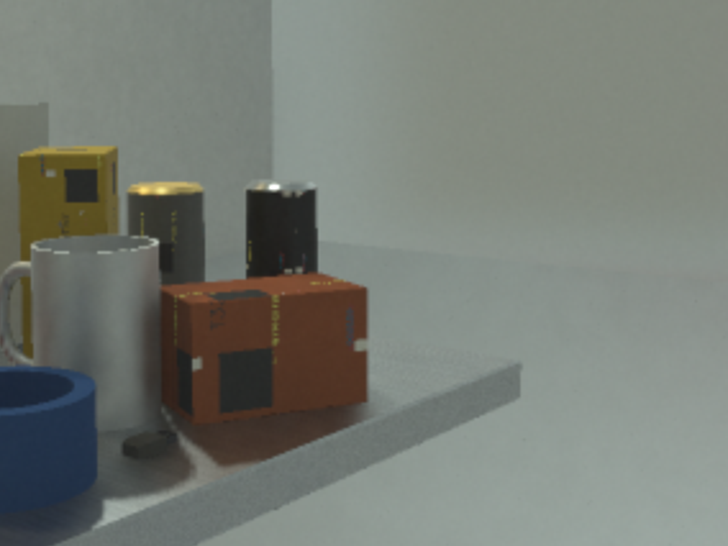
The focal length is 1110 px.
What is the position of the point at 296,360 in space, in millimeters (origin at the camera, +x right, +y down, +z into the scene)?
(-43, 54, 706)

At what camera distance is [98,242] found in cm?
71.9

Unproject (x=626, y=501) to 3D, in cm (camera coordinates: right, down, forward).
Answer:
(53.0, 46.4, 244.3)

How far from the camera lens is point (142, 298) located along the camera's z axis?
0.666 meters

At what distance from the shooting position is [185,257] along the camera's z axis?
91.8 centimetres

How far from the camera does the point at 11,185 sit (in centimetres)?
85.2

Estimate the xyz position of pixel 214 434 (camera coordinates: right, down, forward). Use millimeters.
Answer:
(-89, 95, 663)

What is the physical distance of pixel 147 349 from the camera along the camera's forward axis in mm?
675

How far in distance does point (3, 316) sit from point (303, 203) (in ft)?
0.752

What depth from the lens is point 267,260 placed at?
80.9cm

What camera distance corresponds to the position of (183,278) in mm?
919

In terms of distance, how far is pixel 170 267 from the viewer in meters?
0.913

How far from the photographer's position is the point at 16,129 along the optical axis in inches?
33.42
